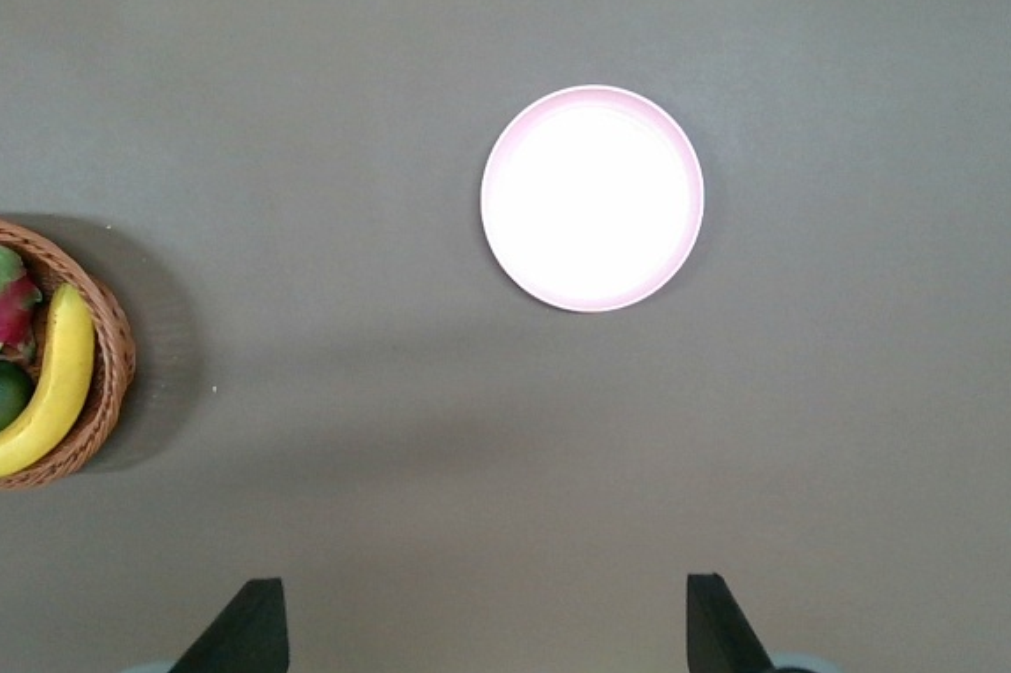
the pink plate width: 19 centimetres
